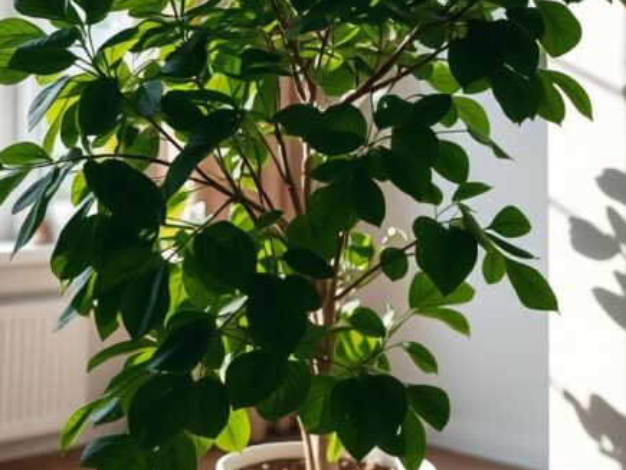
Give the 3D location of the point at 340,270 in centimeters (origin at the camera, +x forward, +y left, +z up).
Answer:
(179, -4, -6)

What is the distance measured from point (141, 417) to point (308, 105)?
433 millimetres

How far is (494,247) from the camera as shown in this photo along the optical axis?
62.7 inches

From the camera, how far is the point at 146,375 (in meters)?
1.37

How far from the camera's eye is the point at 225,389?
128 centimetres

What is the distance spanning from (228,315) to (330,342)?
9.6 inches

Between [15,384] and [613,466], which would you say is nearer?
[613,466]

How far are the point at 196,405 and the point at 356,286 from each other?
1.52 ft

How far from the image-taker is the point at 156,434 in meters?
1.23

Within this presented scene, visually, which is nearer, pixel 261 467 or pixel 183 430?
pixel 183 430

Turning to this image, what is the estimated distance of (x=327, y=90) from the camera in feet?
5.06

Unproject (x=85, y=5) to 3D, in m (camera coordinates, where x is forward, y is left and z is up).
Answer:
(1.28, 0.28, 0.28)

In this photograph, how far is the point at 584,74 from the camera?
1946 millimetres

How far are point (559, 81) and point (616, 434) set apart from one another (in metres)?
0.68

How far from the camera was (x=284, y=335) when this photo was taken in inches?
48.1

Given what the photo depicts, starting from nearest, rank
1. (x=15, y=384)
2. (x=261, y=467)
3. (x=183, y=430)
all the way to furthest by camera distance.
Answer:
(x=183, y=430) < (x=261, y=467) < (x=15, y=384)

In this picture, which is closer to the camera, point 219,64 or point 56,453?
point 219,64

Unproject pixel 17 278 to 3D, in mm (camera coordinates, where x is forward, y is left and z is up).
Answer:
(3289, 923, -139)

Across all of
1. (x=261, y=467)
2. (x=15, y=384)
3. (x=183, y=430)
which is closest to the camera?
(x=183, y=430)

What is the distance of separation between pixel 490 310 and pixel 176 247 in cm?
222

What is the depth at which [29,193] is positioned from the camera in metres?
1.35

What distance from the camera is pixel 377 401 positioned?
131 centimetres

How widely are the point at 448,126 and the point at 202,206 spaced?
1.02 meters
